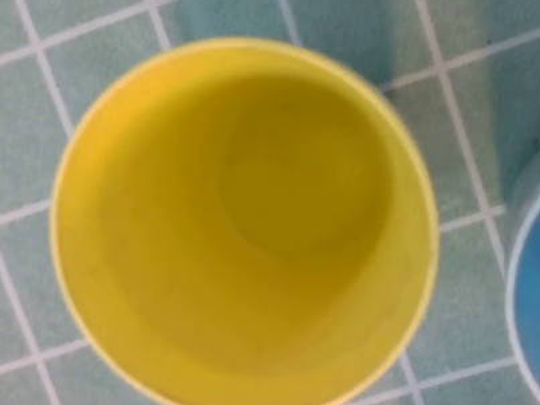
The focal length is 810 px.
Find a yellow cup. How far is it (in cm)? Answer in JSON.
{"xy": [244, 212], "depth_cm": 25.0}
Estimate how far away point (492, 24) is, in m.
0.24
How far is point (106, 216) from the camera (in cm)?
18.4
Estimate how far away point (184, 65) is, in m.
0.17
